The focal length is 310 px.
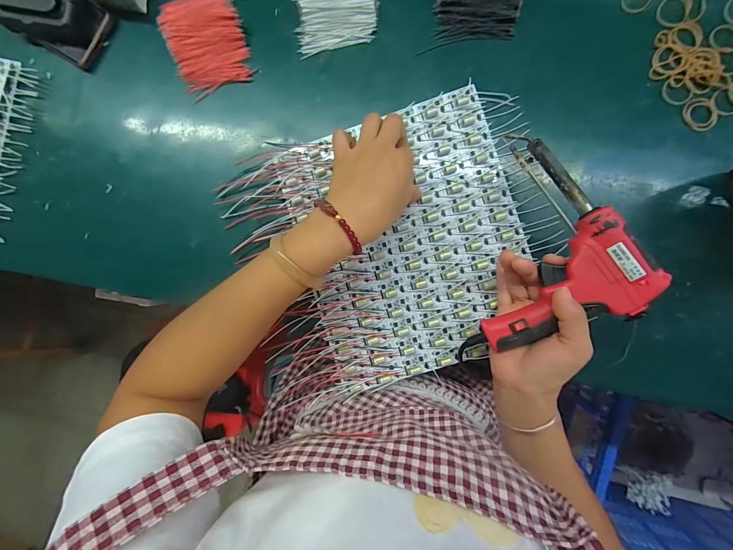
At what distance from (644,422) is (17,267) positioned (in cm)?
144.3

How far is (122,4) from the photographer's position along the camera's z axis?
0.36m

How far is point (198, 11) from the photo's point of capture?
35.9 cm

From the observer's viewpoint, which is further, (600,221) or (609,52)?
(609,52)

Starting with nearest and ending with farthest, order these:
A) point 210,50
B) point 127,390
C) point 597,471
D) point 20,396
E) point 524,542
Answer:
point 524,542
point 127,390
point 210,50
point 597,471
point 20,396

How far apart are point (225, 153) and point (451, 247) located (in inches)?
11.46

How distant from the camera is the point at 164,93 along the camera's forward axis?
37.5 centimetres

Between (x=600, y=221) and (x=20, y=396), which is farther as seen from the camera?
(x=20, y=396)

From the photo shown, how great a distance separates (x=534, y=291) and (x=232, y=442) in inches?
11.82

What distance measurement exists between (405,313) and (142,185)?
357mm

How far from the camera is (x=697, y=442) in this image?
35.65 inches

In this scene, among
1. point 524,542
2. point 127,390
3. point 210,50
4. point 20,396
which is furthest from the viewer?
point 20,396

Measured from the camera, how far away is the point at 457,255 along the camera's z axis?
0.35 meters

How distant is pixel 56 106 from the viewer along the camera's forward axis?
0.39m

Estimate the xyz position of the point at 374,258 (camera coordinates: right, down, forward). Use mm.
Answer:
(9, -19, 352)

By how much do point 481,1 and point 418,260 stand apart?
0.28 m

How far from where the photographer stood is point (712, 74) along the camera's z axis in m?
0.32

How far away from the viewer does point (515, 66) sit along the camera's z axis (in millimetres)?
342

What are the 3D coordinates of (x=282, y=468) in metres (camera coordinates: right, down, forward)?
(-0.059, 0.136, 0.218)

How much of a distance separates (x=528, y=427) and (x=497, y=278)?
0.15 m

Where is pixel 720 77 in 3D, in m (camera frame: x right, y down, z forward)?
(0.361, -0.202, 0.316)

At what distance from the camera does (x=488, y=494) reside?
208 millimetres

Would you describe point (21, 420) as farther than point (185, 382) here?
Yes
